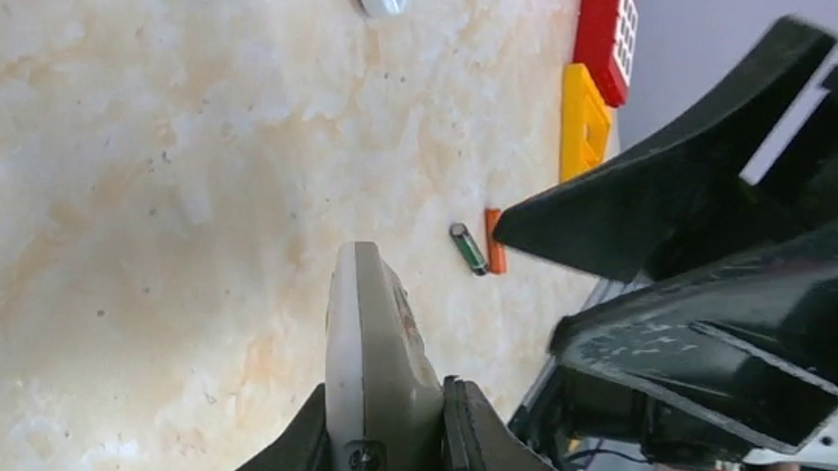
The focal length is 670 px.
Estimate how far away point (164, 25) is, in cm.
22.1
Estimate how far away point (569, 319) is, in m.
0.175
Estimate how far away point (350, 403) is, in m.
0.111
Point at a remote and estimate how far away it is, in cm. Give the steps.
Location: (381, 383)
Opposite edges: (327, 414), (442, 414)
Apparent span = 442 - 327 = 115 px
True span ≈ 2.1 cm
Distance = focal length × true span / apparent span = 670 × 2.1 / 115 = 12.2 cm
